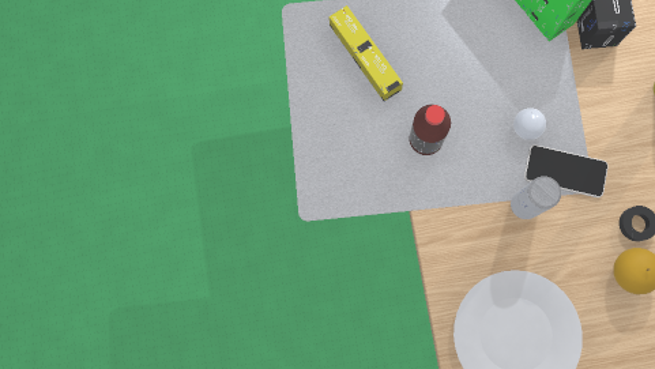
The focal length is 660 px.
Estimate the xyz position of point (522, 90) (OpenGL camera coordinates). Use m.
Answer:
(0.361, 0.174, -1.196)

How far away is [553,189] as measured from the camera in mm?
1025

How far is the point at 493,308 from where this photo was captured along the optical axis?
1.12 m

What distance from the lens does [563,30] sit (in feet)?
3.93

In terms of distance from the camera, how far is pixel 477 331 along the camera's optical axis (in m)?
1.12

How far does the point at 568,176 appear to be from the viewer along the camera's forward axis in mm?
1154

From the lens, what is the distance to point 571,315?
1.10 metres

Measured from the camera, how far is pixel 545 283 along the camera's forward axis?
1114 millimetres

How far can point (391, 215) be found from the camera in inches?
79.15

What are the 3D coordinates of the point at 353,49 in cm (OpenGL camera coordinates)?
(4.8, 24.4, -118.4)
